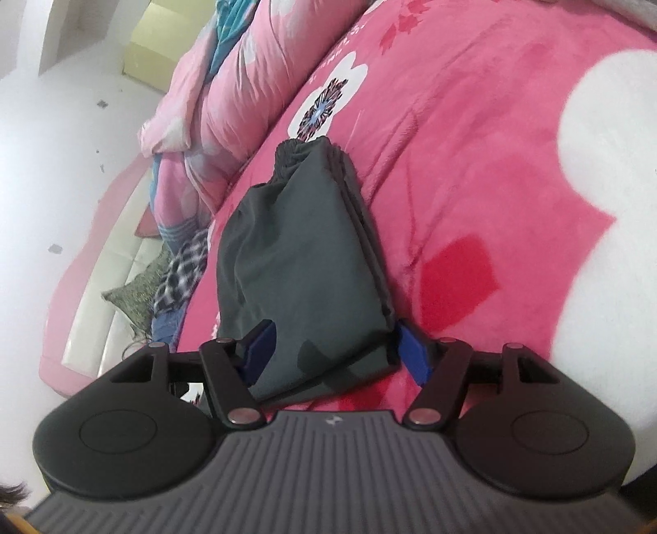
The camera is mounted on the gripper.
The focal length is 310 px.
Tell me how far into the scene the point at (563, 395) sits, measured from the camera. [inches] -> 2.1 in
Could you estimate how far the point at (459, 106) is from the camera? [inches] -> 7.4 in
How far from the camera would you say the point at (105, 93) is? [inches] -> 62.5 in
Which one is more in the foreground, the point at (157, 47) or the point at (244, 143)? -> the point at (244, 143)
What depth does the camera see the point at (138, 366) at? [inches] -> 2.7 in
